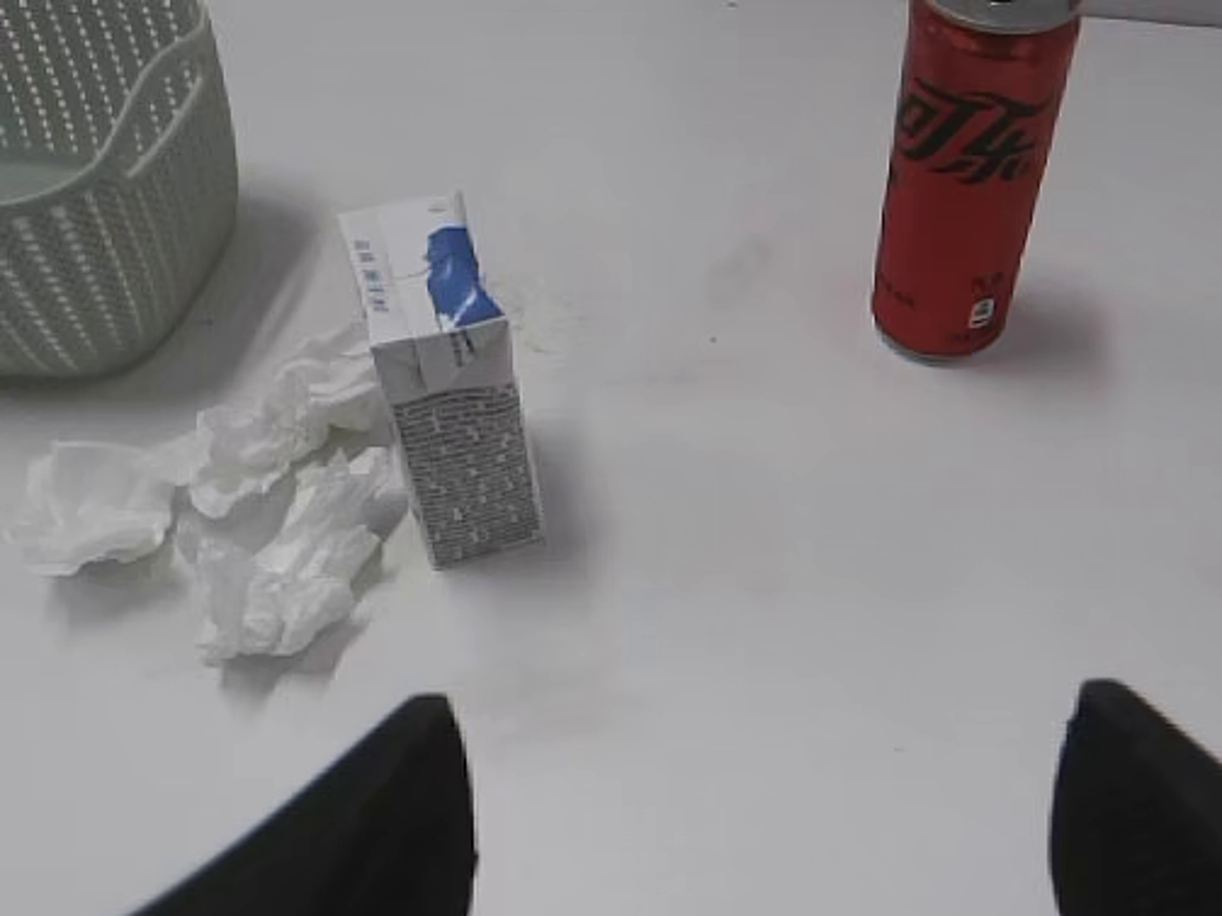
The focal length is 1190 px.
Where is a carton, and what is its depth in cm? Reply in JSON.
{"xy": [445, 382], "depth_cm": 34.1}
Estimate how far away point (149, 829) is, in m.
0.342
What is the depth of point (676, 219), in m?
0.527
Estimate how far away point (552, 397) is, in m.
0.455
